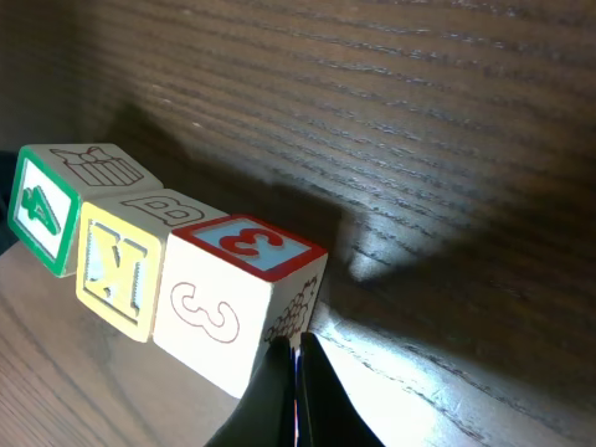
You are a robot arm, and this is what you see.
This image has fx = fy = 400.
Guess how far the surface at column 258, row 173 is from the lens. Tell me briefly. The camera is 0.114 m from the surface at column 258, row 173.
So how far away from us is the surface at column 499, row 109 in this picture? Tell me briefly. Roughly 0.083 m from the viewpoint.
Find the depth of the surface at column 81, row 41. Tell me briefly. It's about 0.140 m away.
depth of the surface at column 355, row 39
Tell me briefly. Depth: 0.095 m.
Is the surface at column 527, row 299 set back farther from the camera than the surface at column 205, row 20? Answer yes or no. No.
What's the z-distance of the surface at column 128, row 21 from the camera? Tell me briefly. Maybe 0.128 m.
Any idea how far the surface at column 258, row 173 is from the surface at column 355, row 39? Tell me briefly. approx 0.043 m
